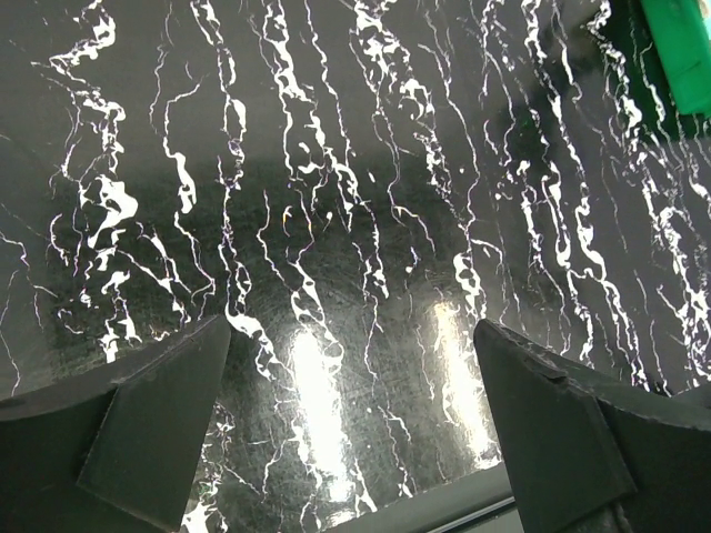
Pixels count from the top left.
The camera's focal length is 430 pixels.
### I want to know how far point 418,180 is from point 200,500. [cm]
33.7 centimeters

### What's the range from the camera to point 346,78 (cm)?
42.9 centimeters

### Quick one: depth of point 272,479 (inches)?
13.4 inches

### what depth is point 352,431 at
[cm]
36.8 centimeters

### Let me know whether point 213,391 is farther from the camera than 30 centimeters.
no

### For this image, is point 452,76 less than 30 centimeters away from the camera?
no

